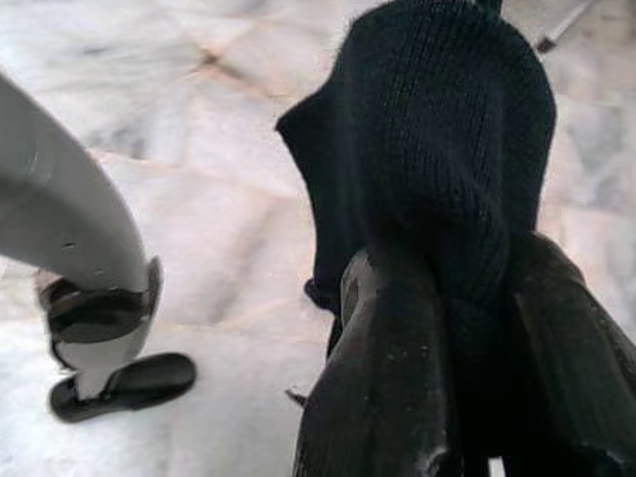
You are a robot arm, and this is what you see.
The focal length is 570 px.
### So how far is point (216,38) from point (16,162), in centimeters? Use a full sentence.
The distance of point (216,38) from point (16,162) is about 81.3 cm.

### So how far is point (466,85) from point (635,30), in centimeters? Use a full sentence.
The distance of point (466,85) from point (635,30) is about 129.0 cm.

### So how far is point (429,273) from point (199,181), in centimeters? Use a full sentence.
The distance of point (429,273) from point (199,181) is about 88.5 cm.

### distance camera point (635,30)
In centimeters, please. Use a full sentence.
The depth of point (635,30) is 112.7 cm.

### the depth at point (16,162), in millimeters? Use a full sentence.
From the viewpoint of this photo, point (16,162) is 327 mm away.

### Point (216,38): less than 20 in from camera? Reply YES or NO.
NO

